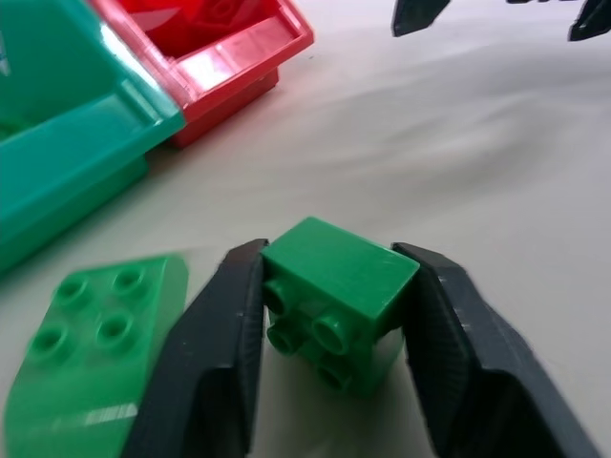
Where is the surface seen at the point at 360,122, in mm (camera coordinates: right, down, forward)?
(31, -60, 208)

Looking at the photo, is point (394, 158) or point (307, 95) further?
point (307, 95)

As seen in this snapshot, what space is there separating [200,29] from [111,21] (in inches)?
2.71

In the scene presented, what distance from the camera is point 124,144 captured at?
0.14m

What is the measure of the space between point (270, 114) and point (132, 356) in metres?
0.18

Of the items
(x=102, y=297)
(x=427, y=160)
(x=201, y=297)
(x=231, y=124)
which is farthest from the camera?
(x=231, y=124)

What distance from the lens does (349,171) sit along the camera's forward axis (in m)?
0.17

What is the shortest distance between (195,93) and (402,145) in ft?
0.34

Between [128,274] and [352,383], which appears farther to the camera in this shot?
[128,274]

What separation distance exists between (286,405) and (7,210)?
0.341 ft

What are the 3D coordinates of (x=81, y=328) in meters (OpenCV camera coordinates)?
(-0.061, 0.027, 0.102)

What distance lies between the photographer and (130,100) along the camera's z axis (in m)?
0.15

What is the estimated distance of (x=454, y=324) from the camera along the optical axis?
0.225 ft

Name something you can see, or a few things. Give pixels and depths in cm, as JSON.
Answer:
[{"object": "small green block", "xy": [340, 286], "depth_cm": 8.3}]

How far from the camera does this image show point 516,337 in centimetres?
6.5

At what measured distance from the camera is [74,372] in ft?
0.30

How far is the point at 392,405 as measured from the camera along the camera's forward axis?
0.286ft

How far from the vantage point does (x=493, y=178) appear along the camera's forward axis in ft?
0.51
